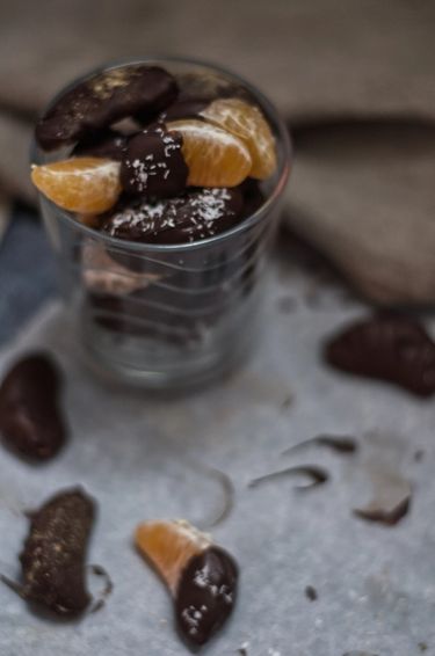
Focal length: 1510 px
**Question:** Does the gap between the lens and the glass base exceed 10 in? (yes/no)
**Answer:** Yes.

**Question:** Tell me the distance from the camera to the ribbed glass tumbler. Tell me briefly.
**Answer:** Estimated at 17.3 in.

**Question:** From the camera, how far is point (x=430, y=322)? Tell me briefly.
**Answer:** 19.6 in.

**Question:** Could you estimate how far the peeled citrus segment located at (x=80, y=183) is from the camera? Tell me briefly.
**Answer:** I'd say 16.5 in.

